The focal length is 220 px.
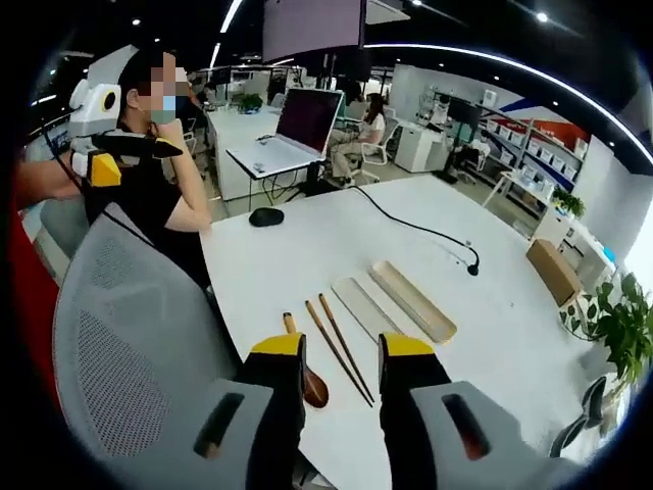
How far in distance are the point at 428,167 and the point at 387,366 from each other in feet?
14.810

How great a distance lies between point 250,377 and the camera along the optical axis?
0.065m

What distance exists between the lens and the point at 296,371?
0.235 ft

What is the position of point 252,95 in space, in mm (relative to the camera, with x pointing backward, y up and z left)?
(-2465, 2102, 1236)

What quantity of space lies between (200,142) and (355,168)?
2.942 meters

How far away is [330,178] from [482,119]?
4.851 m

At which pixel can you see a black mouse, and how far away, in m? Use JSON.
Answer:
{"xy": [265, 216], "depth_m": 0.572}

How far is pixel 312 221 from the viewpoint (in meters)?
0.626

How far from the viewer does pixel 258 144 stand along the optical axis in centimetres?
80.0

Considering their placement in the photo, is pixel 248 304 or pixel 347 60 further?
pixel 347 60

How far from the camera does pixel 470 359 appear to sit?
32.6 cm

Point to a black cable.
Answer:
(430, 230)

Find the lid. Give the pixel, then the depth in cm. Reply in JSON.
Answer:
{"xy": [359, 306], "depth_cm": 41.3}

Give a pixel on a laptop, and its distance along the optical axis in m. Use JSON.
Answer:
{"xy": [296, 128], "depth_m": 0.771}

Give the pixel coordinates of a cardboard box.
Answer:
[553, 271]

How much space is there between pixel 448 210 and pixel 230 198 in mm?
2145

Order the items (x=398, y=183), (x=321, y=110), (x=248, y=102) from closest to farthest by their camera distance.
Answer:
(x=321, y=110)
(x=398, y=183)
(x=248, y=102)

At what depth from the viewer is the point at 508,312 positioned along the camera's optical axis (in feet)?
1.392

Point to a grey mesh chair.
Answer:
(122, 337)

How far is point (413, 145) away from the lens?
11.063ft

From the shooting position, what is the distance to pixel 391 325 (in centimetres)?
38.8

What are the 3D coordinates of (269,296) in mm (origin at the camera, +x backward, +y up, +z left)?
(-404, -114, 134)

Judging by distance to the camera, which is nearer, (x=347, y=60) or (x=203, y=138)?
(x=347, y=60)
